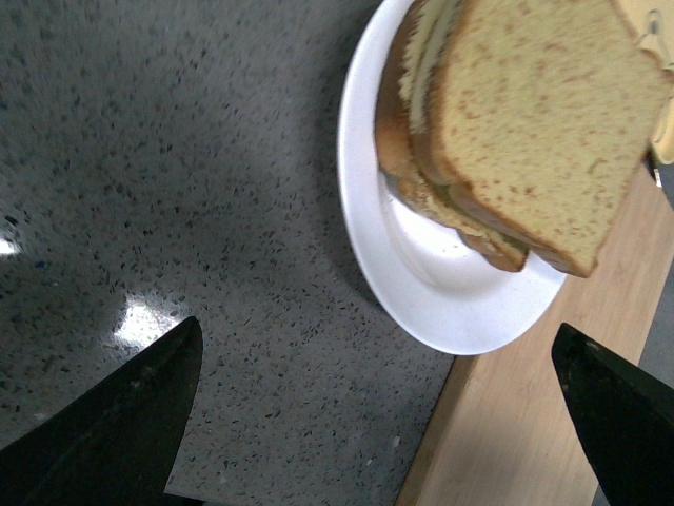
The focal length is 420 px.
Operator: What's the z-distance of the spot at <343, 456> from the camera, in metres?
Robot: Depth: 0.216m.
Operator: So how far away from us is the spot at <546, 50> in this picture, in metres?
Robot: About 0.172m.
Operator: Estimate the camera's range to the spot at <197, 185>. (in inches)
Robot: I'd estimate 6.4in.
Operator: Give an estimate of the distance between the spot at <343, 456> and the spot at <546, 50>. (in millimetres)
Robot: Estimated: 210mm.
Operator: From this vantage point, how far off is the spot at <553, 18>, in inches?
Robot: Close to 6.7in.
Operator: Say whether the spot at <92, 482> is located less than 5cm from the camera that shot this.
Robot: no
